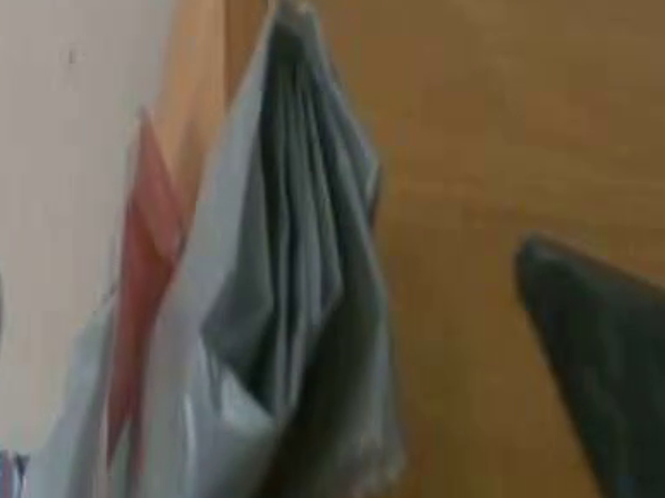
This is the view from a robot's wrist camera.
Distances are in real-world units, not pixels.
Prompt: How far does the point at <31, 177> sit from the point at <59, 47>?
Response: 7.0 centimetres.

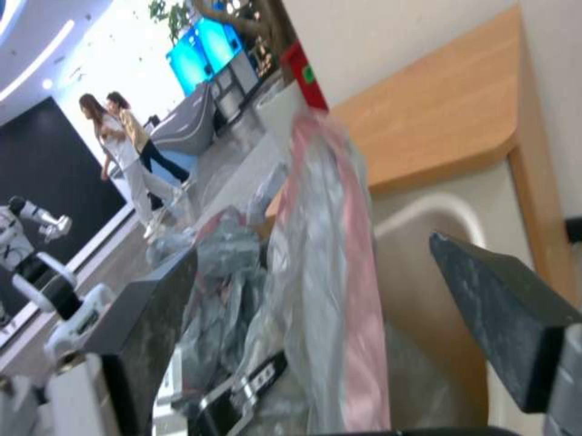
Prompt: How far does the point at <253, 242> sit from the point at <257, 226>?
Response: 10.3 centimetres.

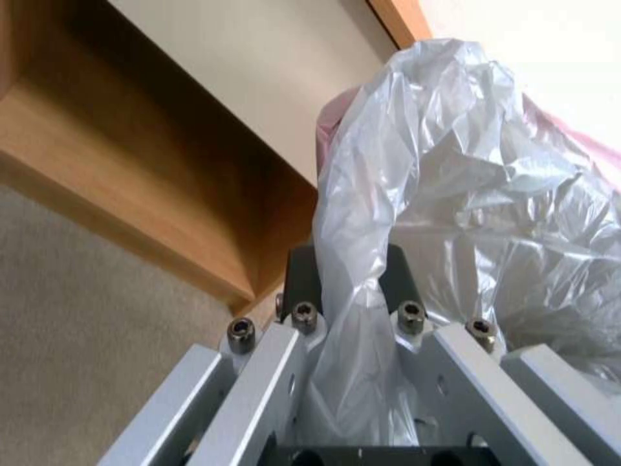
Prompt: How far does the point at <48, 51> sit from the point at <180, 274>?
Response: 28.4 centimetres.

